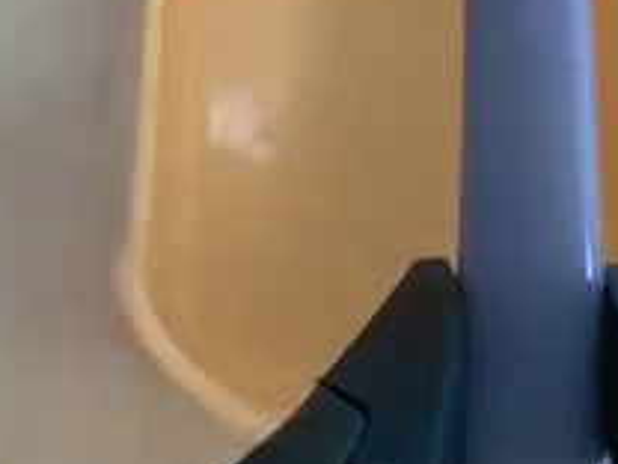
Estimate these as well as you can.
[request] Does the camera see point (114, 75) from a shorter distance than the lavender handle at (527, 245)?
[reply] no
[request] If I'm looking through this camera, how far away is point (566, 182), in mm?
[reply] 93 millimeters
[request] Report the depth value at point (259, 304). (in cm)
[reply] 22.8 centimeters
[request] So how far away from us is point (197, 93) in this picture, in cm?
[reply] 23.5 centimeters
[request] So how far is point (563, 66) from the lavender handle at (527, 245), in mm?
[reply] 18 millimeters
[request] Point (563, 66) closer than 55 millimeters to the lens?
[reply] no
